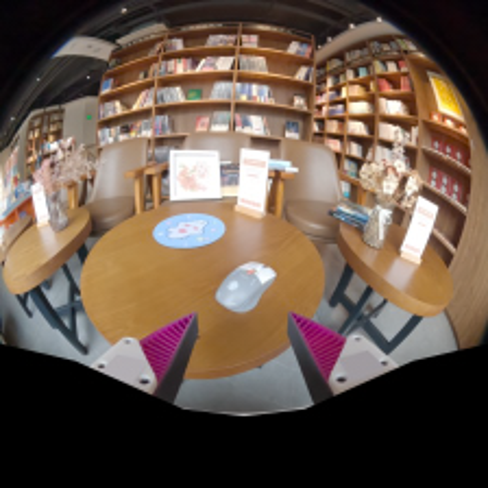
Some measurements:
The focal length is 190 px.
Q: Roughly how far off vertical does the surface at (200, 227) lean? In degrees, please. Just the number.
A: 90
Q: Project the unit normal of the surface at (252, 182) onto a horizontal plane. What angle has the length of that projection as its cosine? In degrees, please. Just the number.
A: 0
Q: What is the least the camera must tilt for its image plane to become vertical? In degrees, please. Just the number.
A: 32
